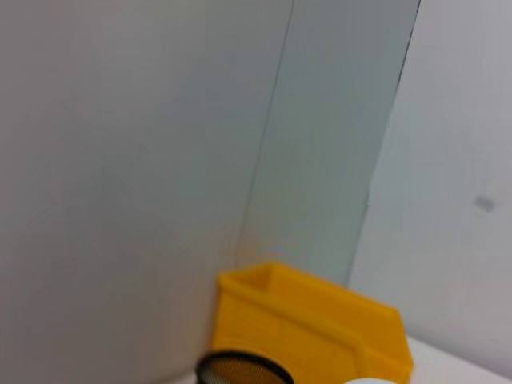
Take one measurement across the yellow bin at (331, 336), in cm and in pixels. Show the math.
True size ≈ 24.2 cm
Edges: (220, 296), (411, 371)
Size in the image = √((411 − 220)² + (371 − 296)²) = 205 px
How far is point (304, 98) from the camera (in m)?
0.634
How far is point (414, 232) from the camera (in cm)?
89.0
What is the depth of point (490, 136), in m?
0.826
